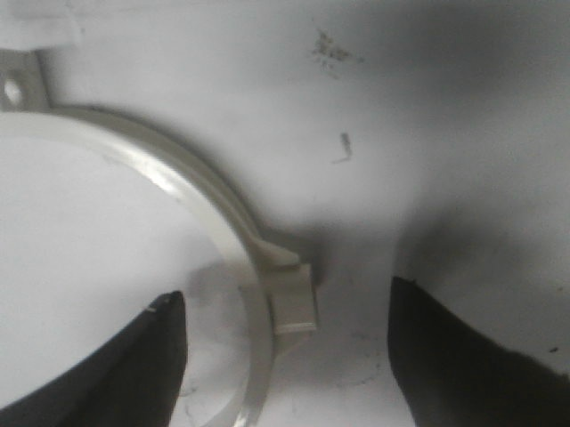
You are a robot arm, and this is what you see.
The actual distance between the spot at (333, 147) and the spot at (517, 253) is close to 6.0 centimetres.
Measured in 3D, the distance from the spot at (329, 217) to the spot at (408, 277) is 2.9 centimetres.
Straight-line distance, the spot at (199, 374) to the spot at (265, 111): 8.5 centimetres.
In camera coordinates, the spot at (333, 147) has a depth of 12.2 centimetres.
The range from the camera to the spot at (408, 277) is 12.9 centimetres.
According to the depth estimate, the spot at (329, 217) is 12.6 centimetres from the camera.
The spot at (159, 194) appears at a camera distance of 12.7 centimetres.
